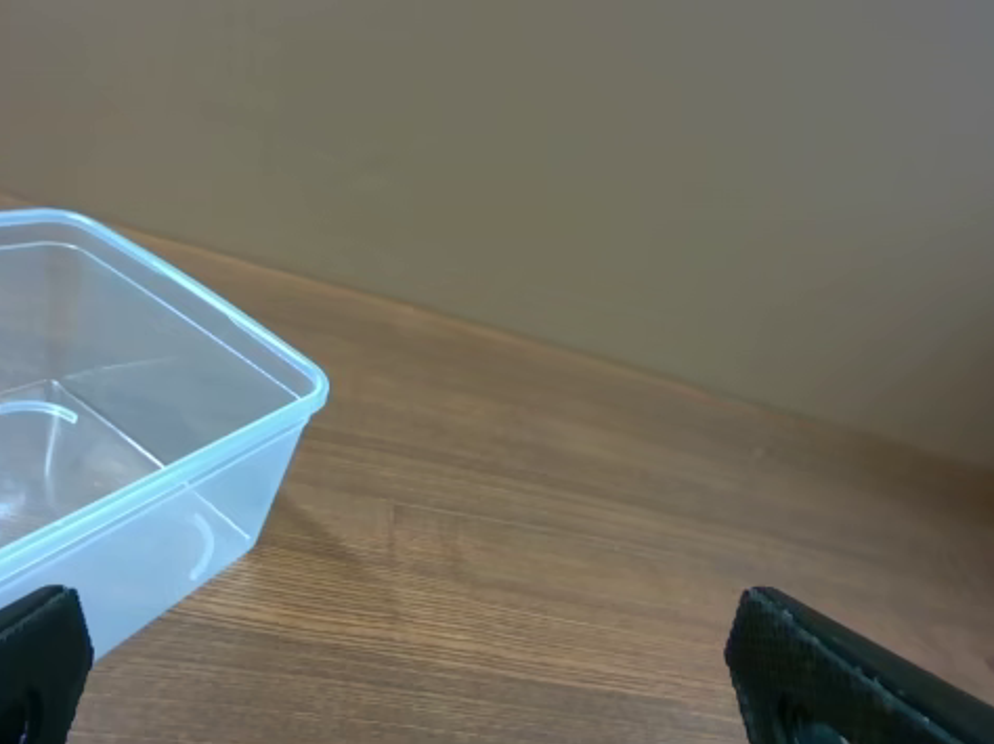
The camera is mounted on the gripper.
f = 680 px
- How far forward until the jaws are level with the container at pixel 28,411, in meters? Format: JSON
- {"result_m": 0.237}
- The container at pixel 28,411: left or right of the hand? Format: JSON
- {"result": "left"}
